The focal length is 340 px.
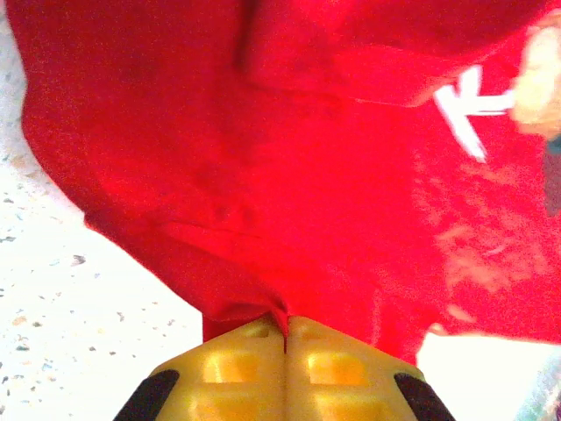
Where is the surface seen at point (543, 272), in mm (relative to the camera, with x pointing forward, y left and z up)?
(258, -202, -48)

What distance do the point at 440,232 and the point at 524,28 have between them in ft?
0.353

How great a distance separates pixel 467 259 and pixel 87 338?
0.214 metres

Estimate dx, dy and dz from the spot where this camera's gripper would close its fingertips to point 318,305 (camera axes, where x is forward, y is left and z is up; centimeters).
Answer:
(7.7, -1.8, -1.3)

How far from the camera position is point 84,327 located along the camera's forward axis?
0.131 metres

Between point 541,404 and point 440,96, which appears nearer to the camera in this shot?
point 440,96

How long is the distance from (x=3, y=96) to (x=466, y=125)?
19.1cm

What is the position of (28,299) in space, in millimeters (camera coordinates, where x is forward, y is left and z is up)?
(118, 89, -31)

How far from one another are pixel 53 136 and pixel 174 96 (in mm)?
39

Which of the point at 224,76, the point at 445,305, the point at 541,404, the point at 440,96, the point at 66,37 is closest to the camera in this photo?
the point at 66,37

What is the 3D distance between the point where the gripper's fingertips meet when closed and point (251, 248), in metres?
0.056

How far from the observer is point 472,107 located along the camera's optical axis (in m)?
0.169

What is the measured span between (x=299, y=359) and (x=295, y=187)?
89mm

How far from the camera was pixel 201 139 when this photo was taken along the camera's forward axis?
123mm

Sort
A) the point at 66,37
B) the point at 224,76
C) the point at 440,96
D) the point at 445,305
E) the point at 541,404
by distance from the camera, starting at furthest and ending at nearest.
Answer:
1. the point at 541,404
2. the point at 445,305
3. the point at 440,96
4. the point at 224,76
5. the point at 66,37

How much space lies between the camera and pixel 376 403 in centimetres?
5.6

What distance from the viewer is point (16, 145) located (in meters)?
0.101

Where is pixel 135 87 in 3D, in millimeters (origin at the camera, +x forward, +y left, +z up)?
(108, 46, 39)

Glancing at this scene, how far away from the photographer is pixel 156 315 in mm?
142

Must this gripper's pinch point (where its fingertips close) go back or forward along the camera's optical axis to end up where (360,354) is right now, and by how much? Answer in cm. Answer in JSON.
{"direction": "back", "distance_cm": 2.4}

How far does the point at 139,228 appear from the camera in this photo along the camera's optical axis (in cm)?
12.2

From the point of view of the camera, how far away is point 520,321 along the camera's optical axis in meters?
0.265

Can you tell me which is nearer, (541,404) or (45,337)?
(45,337)

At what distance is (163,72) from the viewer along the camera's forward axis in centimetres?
10.9

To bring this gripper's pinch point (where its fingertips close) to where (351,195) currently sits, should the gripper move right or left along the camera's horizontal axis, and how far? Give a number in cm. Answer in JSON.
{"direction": "right", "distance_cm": 3.2}

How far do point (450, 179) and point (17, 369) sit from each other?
0.703 ft

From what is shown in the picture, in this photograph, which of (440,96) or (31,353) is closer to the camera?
(31,353)
